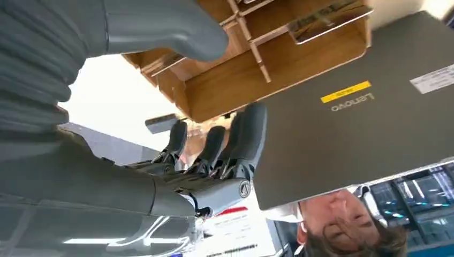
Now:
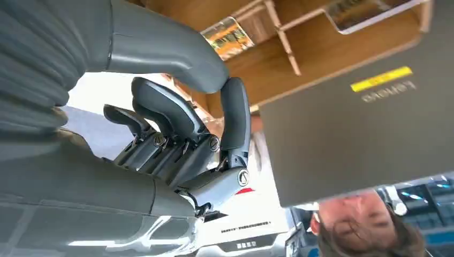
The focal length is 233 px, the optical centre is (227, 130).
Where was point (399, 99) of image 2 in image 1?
[362, 109]
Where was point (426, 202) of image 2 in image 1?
[407, 220]
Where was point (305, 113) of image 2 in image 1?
[281, 123]
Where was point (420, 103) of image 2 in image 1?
[378, 112]
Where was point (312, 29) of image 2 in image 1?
[280, 44]
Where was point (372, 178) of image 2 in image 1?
[340, 178]
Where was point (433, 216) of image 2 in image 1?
[415, 234]
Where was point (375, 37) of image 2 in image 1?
[331, 51]
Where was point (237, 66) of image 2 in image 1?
[217, 76]
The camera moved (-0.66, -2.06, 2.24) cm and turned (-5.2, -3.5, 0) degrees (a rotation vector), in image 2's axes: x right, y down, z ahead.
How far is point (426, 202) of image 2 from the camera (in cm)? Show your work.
In image 1: (407, 220)
Lens distortion: small
Corrected for the turn = (407, 220) rotated by (5.2, 3.5, 0) degrees = (425, 200)
Disparity in y = 200 - 202 = -2 px, too small to triangulate
Depth by eye ~ 452.6 cm
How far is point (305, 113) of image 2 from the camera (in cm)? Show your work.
In image 1: (281, 123)
Lens distortion: small
Corrected for the turn = (281, 123) rotated by (5.2, 3.5, 0) degrees = (297, 101)
Disparity in y = 101 - 113 = -12 px
Pixels from centre = 101 - 130 = -29 px
Depth = (focal length * move down - pixels from centre * move ahead) / disparity = (233 * (-2.06) - (-29) * 2.24) / (-12) = (-479.98 - (-64.96)) / (-12) = -415.02 / (-12) = 34.6 cm
